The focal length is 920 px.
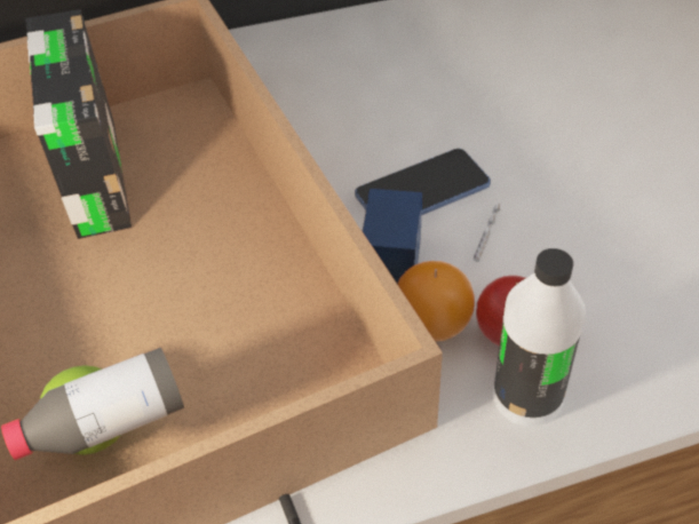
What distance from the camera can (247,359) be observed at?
0.912m

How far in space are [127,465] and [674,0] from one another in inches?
38.57

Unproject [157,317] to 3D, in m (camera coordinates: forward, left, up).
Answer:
(0.950, 0.194, -0.056)

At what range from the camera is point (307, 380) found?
0.893m

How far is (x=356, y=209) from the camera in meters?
1.044

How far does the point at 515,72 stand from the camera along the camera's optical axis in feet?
3.932

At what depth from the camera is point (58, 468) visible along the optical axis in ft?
2.764

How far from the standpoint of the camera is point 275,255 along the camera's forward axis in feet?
3.279

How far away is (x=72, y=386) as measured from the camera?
2.489ft

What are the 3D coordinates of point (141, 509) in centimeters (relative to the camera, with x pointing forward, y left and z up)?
(72.7, 16.1, -19.2)

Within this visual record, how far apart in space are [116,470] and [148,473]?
148 mm

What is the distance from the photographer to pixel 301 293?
3.162ft

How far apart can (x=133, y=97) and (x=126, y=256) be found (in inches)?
10.49

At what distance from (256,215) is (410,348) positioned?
0.310 m

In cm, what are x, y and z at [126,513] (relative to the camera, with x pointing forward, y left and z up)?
(72.1, 17.1, -19.3)

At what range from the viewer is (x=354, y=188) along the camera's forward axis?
1.067m

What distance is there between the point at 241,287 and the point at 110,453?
21.7cm
